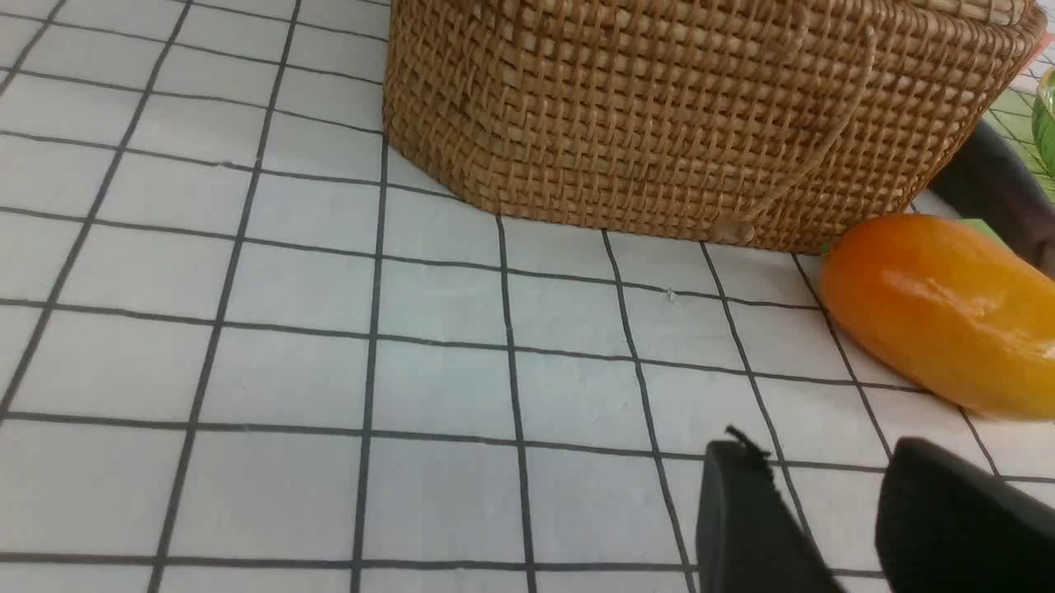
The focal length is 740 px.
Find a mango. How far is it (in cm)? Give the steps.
Location: (939, 314)
Endpoints: (911, 381), (1001, 239)
Size in pixels = sqrt((1001 - 911)**2 + (381 - 239)**2) = 168 px
Real size ~ 6.6 cm
Distance from the camera = focal length * real size / size in pixels = 740 * 6.6 / 168 = 29.1 cm
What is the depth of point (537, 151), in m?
0.284
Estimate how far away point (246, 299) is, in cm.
25.8
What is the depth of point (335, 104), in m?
0.350
